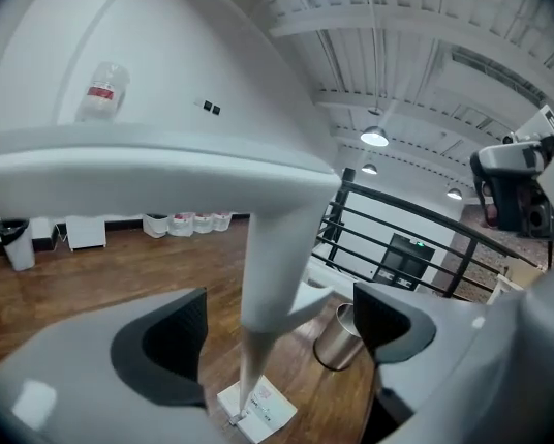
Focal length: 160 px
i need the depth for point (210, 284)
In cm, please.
About 101.1 centimetres.

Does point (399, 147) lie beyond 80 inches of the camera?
Yes.

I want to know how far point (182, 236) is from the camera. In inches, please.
About 57.4 inches.

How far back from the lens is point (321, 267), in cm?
About 157.8 centimetres.

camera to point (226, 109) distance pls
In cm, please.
About 151.4 centimetres.

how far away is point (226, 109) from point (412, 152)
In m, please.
About 4.848 metres.

